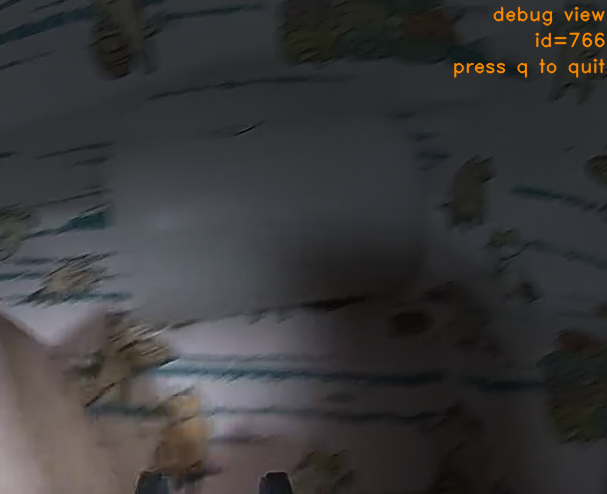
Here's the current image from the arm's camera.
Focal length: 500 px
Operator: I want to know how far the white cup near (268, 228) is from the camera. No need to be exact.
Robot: About 17cm from the camera.
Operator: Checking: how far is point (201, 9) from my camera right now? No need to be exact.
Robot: The camera is 19cm from point (201, 9).
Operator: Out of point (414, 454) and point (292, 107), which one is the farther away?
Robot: Probably point (292, 107).
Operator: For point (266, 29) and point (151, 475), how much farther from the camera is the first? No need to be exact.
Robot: Roughly 9cm.
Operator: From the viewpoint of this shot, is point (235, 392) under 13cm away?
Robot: no
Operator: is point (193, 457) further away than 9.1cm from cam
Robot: yes
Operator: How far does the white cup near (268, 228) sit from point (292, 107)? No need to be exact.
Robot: The distance is about 7cm.
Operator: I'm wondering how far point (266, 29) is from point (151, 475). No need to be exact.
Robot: Looks like 17cm.
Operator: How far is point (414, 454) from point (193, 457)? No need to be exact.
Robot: Approximately 8cm.
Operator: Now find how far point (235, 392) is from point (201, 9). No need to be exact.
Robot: I get 16cm.
